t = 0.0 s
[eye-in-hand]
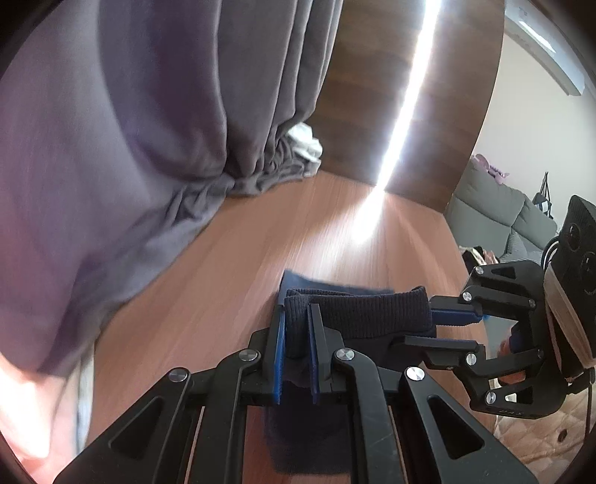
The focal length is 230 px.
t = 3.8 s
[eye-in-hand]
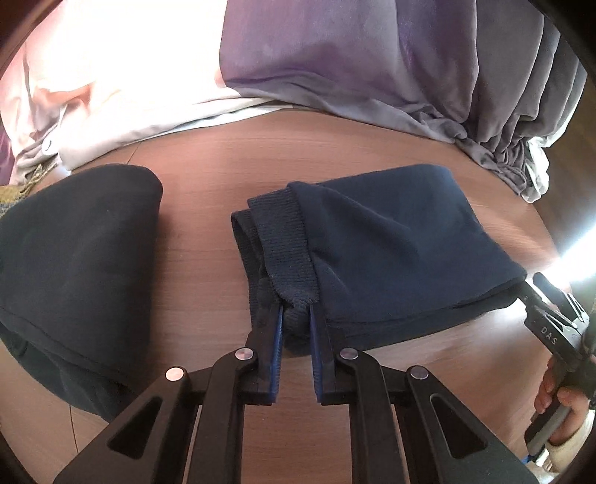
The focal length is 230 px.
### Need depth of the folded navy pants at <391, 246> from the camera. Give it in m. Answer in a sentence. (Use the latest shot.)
From the lens, the folded navy pants at <391, 246> is about 0.134 m away.

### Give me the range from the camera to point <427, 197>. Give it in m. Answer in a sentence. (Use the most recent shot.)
Seen from the camera, point <427, 197> lies at a depth of 0.157 m.

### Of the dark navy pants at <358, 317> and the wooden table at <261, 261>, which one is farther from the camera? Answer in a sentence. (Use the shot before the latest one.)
Checking the wooden table at <261, 261> against the dark navy pants at <358, 317>, the farther from the camera turns out to be the wooden table.

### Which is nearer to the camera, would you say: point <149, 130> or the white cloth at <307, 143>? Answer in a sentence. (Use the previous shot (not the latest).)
In the comparison between point <149, 130> and the white cloth at <307, 143>, the closer to the camera is point <149, 130>.

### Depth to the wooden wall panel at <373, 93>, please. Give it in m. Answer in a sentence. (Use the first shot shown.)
From where the picture was taken, the wooden wall panel at <373, 93> is about 0.514 m away.

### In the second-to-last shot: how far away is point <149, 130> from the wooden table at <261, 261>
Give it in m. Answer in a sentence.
Measured in 3D, the distance from the wooden table at <261, 261> to point <149, 130> is 0.273 m.

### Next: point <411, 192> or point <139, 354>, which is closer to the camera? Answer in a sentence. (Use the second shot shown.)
Of point <411, 192> and point <139, 354>, the one in front from the camera's view is point <139, 354>.

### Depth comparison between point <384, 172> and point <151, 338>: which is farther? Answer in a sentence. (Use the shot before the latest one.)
Comparing how far point <384, 172> and point <151, 338> are from the camera, the farther is point <384, 172>.

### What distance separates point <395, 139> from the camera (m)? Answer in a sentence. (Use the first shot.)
From where the picture was taken, point <395, 139> is about 0.579 m away.

